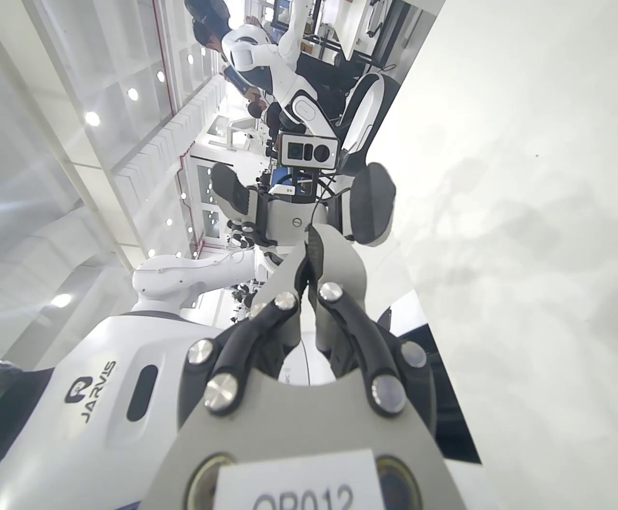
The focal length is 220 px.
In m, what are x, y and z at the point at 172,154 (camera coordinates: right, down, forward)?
(-2.817, -1.558, 3.964)

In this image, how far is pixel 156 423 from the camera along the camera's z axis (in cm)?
30.1

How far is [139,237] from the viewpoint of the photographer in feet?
11.278

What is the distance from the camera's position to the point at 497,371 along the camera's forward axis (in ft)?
0.666

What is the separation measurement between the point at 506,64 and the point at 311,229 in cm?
28.9

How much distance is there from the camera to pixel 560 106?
0.590 feet

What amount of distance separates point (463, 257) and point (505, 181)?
0.295 ft

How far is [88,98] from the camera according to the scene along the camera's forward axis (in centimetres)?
273.1

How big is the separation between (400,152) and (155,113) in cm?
504.8

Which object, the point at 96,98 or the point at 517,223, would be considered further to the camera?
the point at 96,98

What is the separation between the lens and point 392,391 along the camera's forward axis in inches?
2.19

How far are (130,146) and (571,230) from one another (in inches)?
193.95

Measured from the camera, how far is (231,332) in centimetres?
7.6

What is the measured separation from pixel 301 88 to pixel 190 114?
4.168 meters

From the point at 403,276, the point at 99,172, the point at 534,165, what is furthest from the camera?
the point at 99,172

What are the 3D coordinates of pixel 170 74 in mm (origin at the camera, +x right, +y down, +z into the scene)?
(-2695, -2871, 3752)

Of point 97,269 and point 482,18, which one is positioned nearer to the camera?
point 482,18

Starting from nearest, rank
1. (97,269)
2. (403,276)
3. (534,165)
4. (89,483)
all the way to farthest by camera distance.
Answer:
(534,165) < (89,483) < (403,276) < (97,269)

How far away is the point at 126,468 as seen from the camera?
264 mm

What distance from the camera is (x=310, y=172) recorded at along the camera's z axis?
0.247 m

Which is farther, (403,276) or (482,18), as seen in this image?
(403,276)

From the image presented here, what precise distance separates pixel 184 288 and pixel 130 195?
13.015ft

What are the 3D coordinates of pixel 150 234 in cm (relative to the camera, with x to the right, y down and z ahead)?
(-320.3, -7.0, 393.6)
